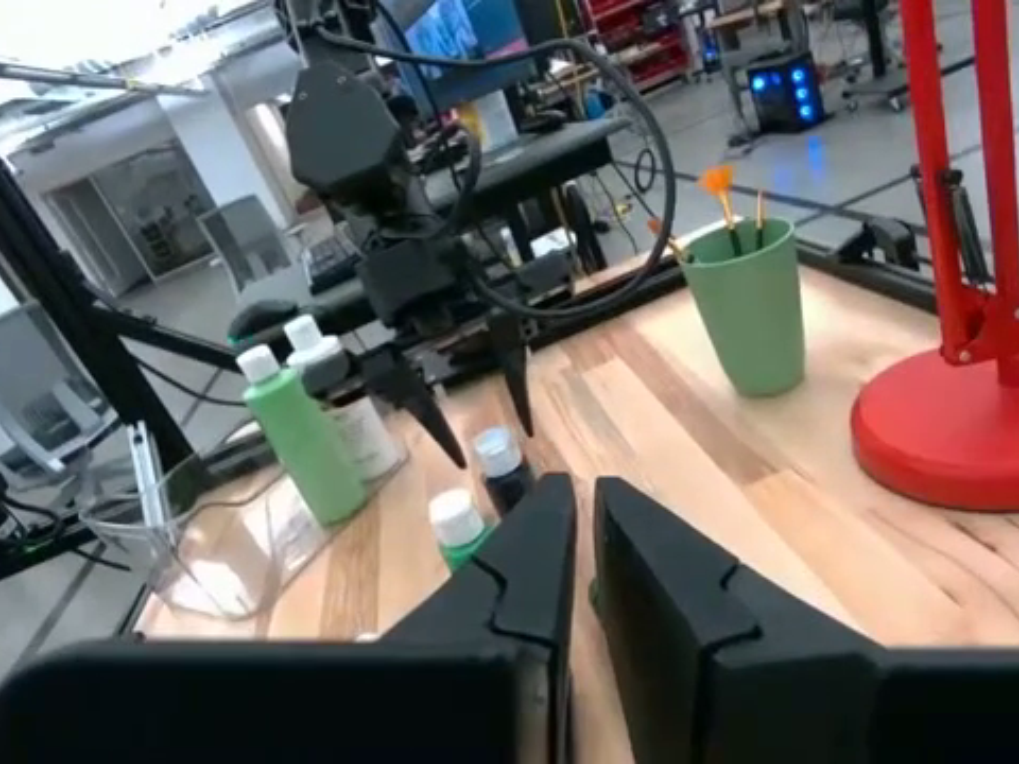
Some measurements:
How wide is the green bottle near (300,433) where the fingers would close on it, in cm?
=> 5.1 cm.
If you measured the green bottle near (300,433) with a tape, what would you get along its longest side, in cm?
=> 16.8 cm.
